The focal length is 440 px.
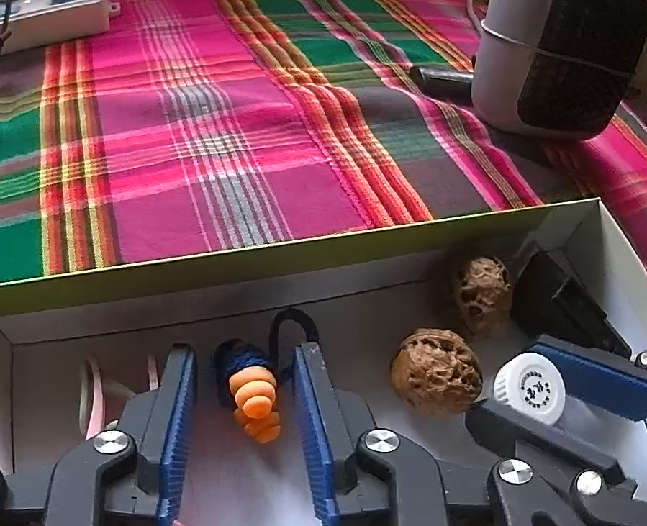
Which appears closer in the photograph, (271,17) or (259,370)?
(259,370)

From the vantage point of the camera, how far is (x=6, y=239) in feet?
0.46

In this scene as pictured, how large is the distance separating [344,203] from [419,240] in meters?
0.05

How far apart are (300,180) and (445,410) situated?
0.11 meters

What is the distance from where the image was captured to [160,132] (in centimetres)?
18.9

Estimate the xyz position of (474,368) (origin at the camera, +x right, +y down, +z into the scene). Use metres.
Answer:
(0.047, 0.032, 0.129)

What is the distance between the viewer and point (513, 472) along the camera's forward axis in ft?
0.24

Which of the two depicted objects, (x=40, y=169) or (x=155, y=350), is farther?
(x=40, y=169)

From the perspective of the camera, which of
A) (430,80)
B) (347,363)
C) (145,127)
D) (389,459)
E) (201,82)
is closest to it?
(389,459)

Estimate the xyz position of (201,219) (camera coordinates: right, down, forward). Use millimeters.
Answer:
(-46, -16, 163)

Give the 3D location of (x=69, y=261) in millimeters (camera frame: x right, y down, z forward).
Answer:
(-91, 0, 141)

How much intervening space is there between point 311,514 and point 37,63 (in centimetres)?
27.3

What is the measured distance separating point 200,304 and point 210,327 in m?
0.01

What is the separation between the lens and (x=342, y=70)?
0.826 ft

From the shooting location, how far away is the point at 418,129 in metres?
0.23

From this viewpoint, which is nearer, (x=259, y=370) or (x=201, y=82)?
(x=259, y=370)

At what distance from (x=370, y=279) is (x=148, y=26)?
0.745ft

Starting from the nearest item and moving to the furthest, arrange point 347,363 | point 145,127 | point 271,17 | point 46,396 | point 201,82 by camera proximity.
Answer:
point 46,396
point 347,363
point 145,127
point 201,82
point 271,17

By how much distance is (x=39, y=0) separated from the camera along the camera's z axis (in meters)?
0.21

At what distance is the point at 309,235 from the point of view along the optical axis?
0.560 feet

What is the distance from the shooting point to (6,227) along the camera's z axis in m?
0.14

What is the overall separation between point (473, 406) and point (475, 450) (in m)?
0.02

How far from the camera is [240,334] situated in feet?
0.46
